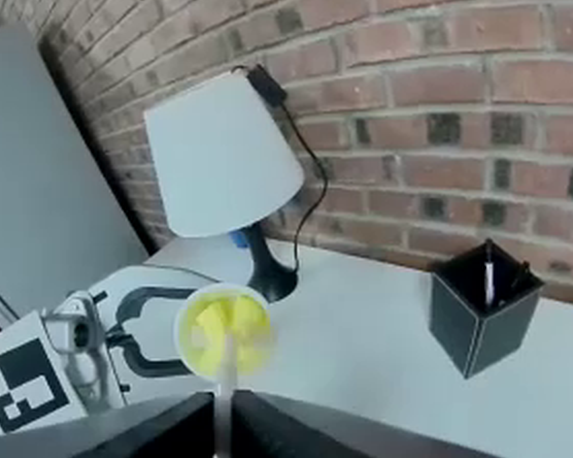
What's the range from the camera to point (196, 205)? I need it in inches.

approximately 14.8 in

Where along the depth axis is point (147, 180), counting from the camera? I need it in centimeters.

approximately 90.0 cm

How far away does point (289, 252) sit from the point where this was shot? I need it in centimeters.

approximately 64.3 cm

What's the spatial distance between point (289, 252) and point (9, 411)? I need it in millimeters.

approximately 546 mm

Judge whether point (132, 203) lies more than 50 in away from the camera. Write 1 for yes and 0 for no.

0

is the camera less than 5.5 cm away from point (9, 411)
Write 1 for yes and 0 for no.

0

